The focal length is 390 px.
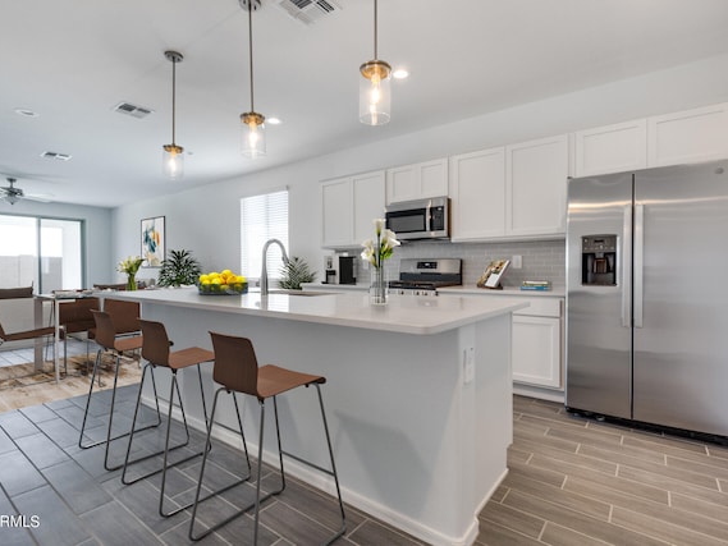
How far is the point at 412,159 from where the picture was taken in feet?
15.2

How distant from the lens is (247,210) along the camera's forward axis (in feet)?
21.7

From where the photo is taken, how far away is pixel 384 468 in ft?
5.91

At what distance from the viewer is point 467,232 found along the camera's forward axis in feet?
12.9

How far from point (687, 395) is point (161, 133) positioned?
214 inches

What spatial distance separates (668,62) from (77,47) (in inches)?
173

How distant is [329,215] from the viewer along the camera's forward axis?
5.03 m

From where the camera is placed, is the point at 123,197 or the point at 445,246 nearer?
the point at 445,246

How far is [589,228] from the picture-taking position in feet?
9.76

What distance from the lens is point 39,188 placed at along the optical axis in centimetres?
739

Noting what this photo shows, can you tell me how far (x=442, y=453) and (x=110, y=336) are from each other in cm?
212

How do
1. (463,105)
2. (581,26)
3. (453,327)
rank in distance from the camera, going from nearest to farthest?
(453,327) < (581,26) < (463,105)

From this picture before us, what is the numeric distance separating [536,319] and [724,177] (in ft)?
5.02

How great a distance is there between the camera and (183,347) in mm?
2914

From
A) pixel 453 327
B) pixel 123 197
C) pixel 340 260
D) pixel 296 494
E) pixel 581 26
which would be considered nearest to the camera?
pixel 453 327

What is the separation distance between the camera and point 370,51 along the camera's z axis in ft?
9.41

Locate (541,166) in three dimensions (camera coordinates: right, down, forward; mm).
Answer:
(1552, -927, 3468)

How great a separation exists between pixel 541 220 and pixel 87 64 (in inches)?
153

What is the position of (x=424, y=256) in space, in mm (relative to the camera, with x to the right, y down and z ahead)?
(699, -192, 4610)

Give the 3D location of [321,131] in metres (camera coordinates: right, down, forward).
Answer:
(-0.48, -1.62, 4.51)

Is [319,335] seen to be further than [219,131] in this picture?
No

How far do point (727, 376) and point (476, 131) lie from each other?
2.91m

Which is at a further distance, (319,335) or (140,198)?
(140,198)
